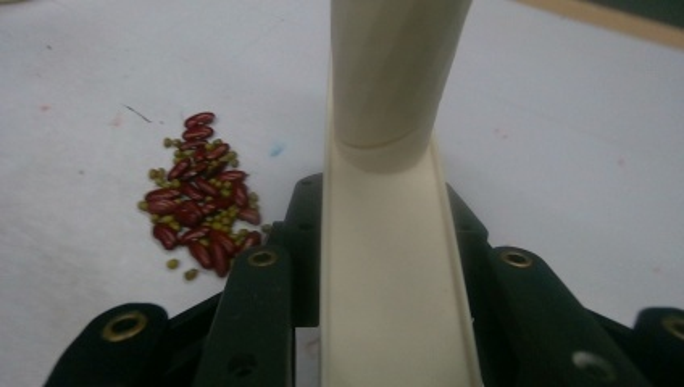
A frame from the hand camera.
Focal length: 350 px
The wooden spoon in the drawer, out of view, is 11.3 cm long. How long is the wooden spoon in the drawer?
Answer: 11.3 cm
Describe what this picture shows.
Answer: A dark gripper is around a cream-coloured object with a flat tray-like part and an upright rounded part, with a small pile of red beans and little green beans on a white surface to the left.
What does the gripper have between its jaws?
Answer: A long cream-coloured object
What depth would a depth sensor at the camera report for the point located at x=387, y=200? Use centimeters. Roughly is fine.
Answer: 9
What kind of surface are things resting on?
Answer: A white tabletop
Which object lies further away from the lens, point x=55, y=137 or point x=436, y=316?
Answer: point x=55, y=137
